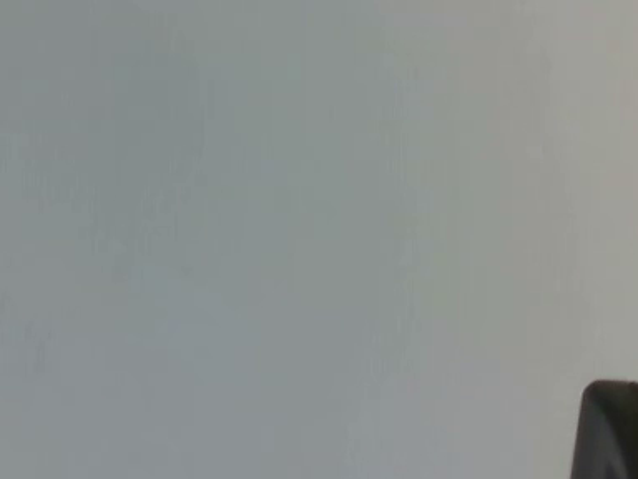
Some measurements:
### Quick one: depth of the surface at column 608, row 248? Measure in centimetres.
32.9 centimetres

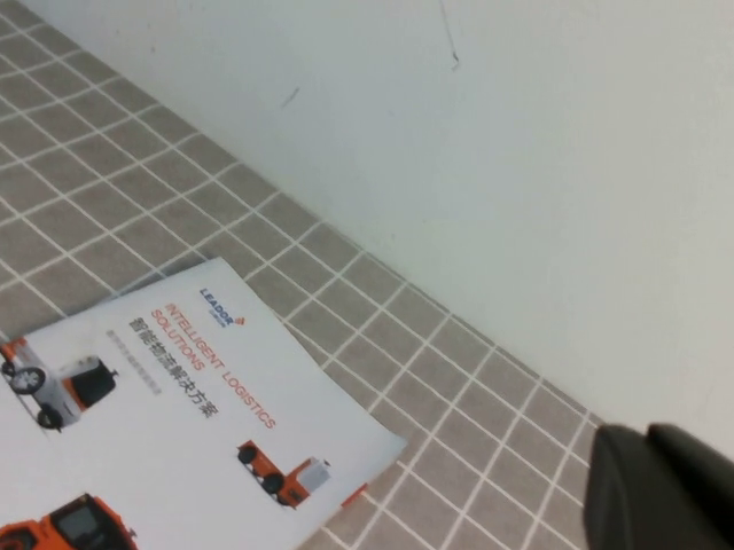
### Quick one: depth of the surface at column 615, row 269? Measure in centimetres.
52.3 centimetres

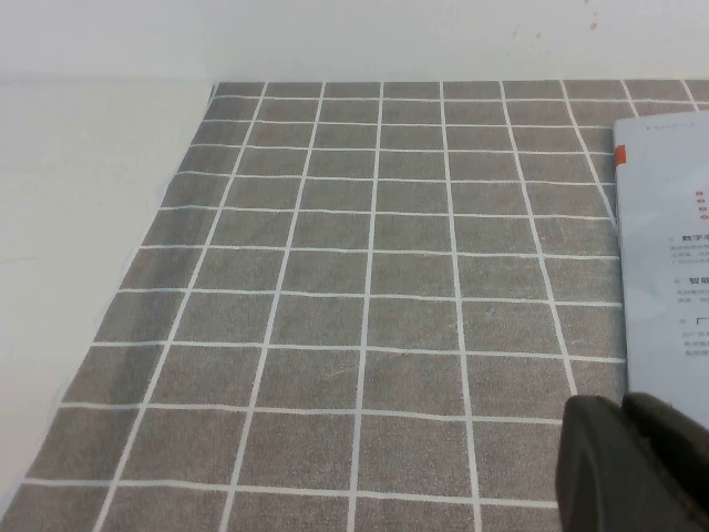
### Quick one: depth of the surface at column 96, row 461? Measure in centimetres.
30.0 centimetres

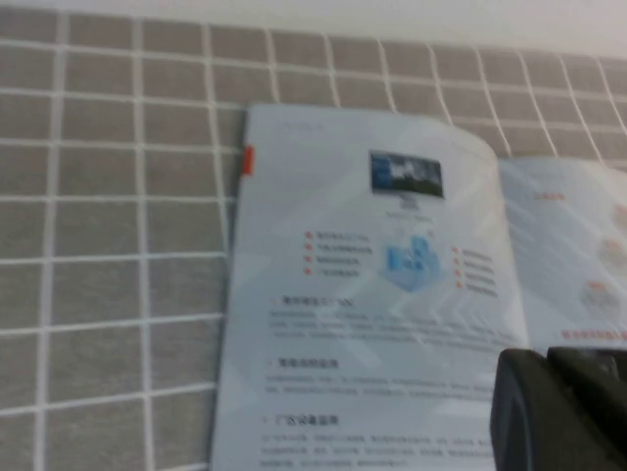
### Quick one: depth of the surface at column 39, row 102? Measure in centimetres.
39.7 centimetres

